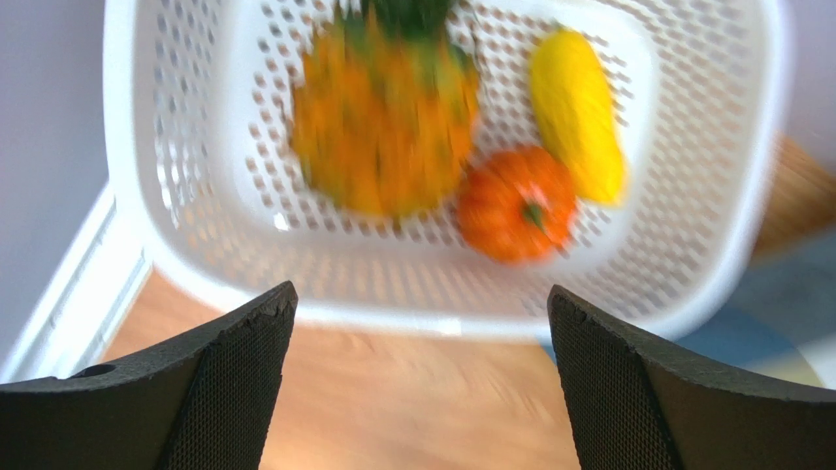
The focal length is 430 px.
- In which direction and by how much should the end effector translate sideways to align with the pineapple at pixel [384, 100] (mm)?
- Left 18mm.
- 200mm forward along the gripper axis — would that still leave it short of the pineapple at pixel [384, 100]? Reply YES or NO.
- NO.
